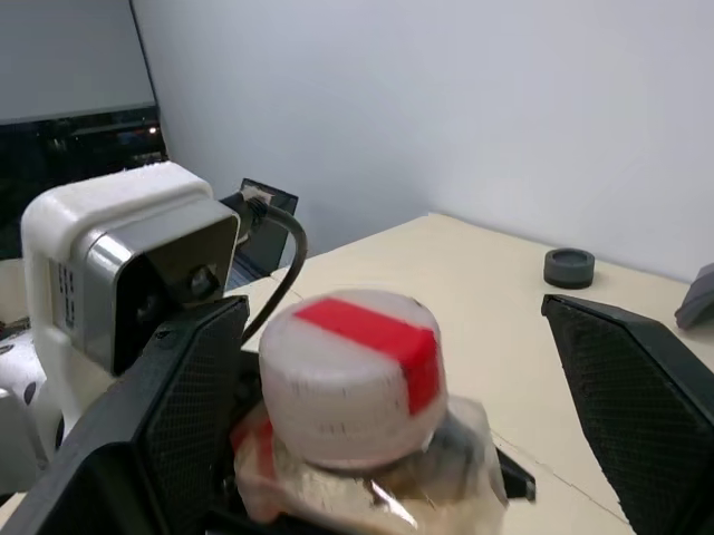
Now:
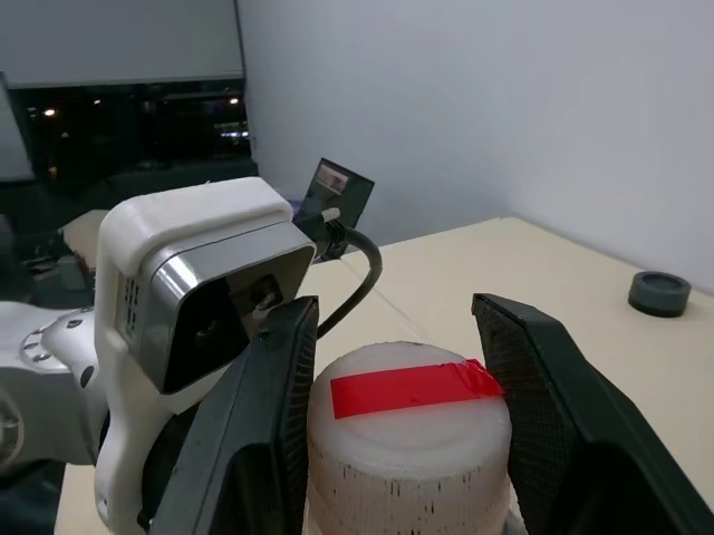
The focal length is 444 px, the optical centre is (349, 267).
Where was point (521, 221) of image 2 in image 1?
[443, 217]
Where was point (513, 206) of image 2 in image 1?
[434, 205]
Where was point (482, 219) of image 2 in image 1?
[407, 220]
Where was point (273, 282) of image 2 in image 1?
moved
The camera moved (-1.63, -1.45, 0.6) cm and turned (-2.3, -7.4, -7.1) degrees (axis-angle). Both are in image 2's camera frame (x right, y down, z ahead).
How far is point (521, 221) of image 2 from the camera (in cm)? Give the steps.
In image 1: (443, 217)
Lens distortion: small
With the camera's turn undone = (443, 217) rotated by (2.3, 7.4, 7.1) degrees = (512, 213)
Parallax in x = 512 - 521 = -9 px, too small to triangulate
Depth ~ 81.9 cm
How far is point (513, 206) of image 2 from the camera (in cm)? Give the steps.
In image 1: (434, 205)
Lens distortion: small
With the camera's turn undone = (434, 205) rotated by (2.3, 7.4, 7.1) degrees = (504, 199)
Parallax in x = 504 - 513 = -9 px, too small to triangulate
Depth ~ 84.9 cm
